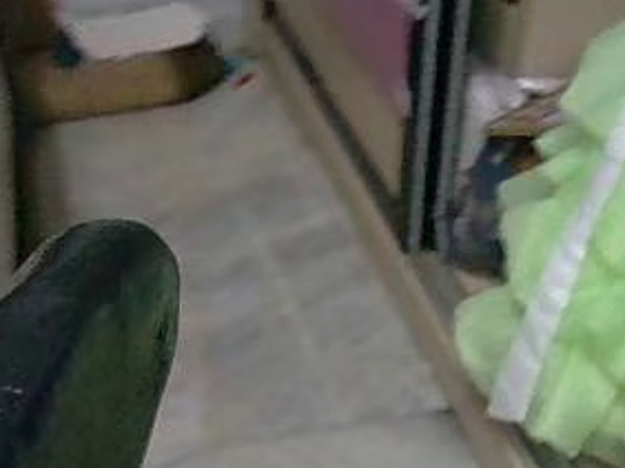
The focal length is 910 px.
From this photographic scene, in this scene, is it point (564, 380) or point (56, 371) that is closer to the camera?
point (56, 371)

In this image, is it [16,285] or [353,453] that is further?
[353,453]

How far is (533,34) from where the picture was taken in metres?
0.957

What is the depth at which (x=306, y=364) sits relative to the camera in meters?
1.101

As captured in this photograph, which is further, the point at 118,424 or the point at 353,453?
the point at 353,453

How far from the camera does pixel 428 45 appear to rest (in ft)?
3.420

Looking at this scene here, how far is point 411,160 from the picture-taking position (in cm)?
113.2

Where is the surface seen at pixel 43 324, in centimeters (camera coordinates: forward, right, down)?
(7.5, -2.1, 0.7)

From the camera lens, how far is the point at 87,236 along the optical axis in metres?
0.093

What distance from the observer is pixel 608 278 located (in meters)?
0.724

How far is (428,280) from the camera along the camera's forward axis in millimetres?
1127

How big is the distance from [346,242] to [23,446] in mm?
1201

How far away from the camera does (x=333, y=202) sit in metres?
1.334

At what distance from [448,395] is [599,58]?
0.463 m

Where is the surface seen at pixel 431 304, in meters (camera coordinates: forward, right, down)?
(1.086, 0.145, 0.087)

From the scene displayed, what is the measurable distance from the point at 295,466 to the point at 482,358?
0.264 meters

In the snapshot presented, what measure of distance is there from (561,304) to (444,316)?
12.42 inches
